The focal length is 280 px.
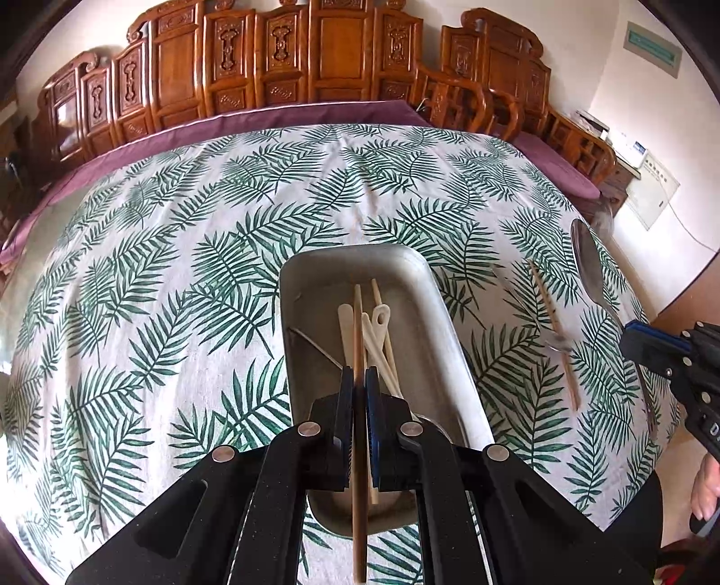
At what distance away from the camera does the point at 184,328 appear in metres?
0.231

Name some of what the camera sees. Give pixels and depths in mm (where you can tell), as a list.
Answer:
- metal tray (422, 288): 238 mm
- purple cloth (270, 121): 765 mm
- wooden chopstick (358, 341)
- table (180, 270): 267 mm

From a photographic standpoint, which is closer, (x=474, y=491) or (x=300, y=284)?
(x=474, y=491)

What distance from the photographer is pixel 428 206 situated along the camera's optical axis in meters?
0.363

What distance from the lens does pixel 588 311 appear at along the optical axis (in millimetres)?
295

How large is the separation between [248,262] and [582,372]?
15.99 inches

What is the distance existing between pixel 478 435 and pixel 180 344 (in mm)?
264

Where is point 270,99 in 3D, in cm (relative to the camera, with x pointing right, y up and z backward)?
(-37.4, 86.5, -87.5)

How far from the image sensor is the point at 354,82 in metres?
0.886

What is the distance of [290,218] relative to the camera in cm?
32.4

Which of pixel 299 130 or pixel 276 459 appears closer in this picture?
pixel 276 459

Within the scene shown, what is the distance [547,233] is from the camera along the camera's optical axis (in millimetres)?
375

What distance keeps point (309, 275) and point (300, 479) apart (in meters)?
0.194

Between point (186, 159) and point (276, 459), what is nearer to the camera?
point (276, 459)

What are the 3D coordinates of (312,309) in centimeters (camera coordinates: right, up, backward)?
(-4.3, -0.3, -25.0)

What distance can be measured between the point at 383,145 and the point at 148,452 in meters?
0.578

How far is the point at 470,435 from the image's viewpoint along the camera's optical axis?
17.7 centimetres

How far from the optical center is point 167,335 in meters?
0.224
